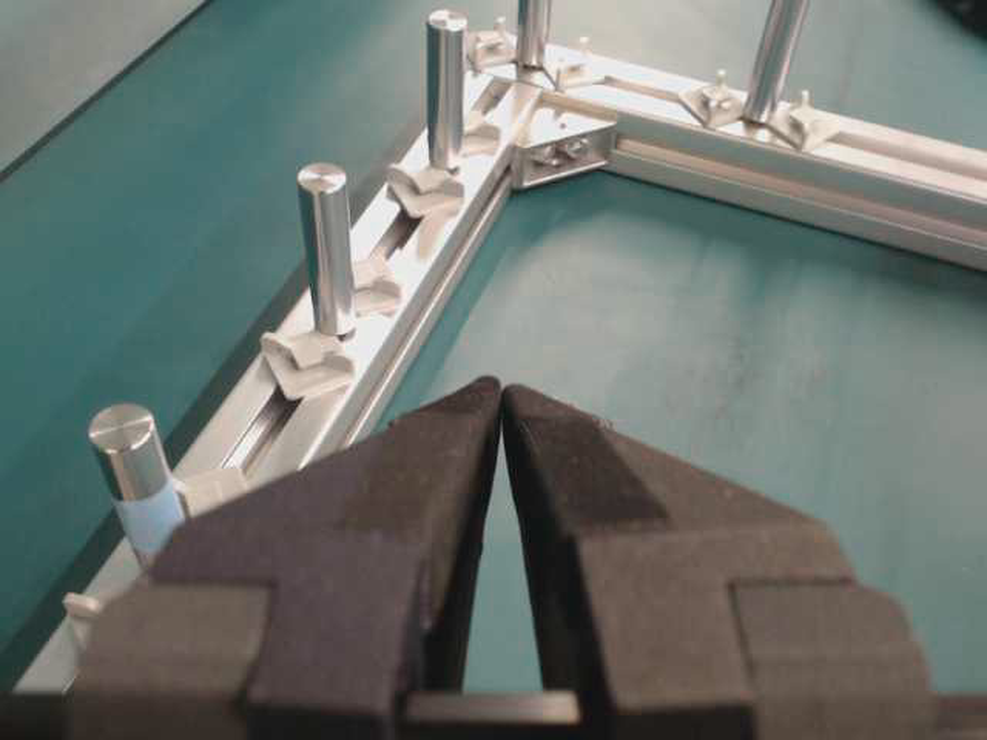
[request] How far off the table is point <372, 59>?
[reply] 0 mm
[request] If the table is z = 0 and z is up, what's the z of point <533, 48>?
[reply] 37 mm
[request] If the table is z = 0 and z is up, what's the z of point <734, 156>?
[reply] 19 mm
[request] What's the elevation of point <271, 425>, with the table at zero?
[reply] 22 mm
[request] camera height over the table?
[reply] 226 mm
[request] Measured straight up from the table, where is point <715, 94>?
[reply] 36 mm
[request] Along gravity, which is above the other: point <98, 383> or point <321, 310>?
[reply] point <321, 310>
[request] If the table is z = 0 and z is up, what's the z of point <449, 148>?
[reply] 38 mm
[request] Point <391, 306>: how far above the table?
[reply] 28 mm
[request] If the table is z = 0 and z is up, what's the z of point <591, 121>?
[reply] 23 mm
